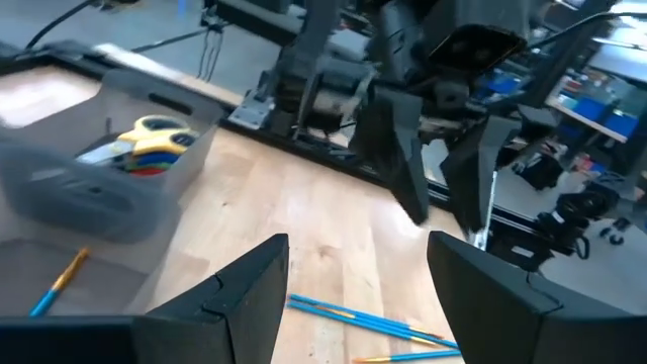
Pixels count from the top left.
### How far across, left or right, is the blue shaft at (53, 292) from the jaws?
Left 20.9 cm

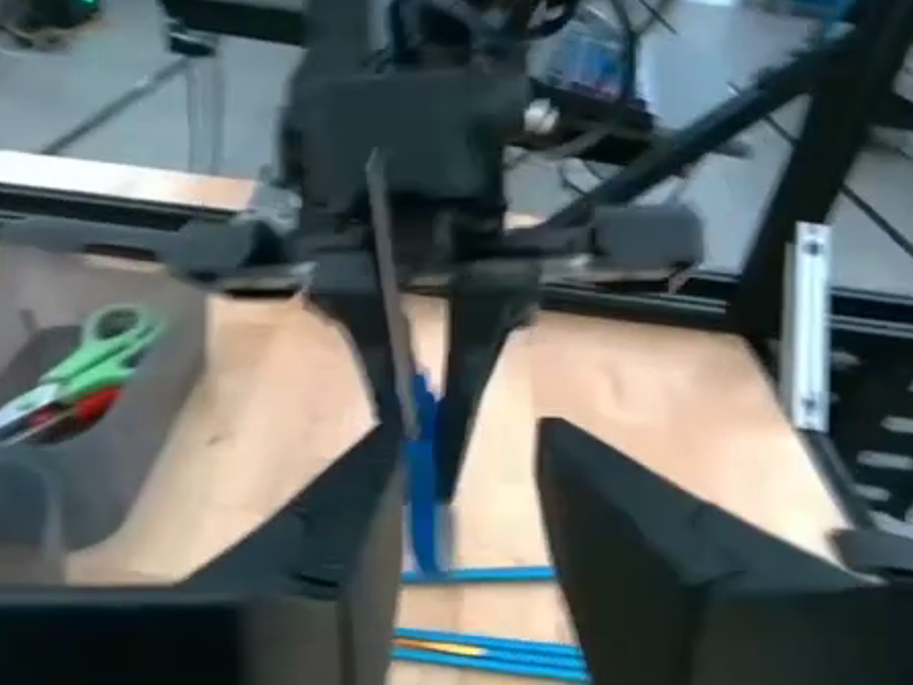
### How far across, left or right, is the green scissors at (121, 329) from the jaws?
Left 20.4 cm

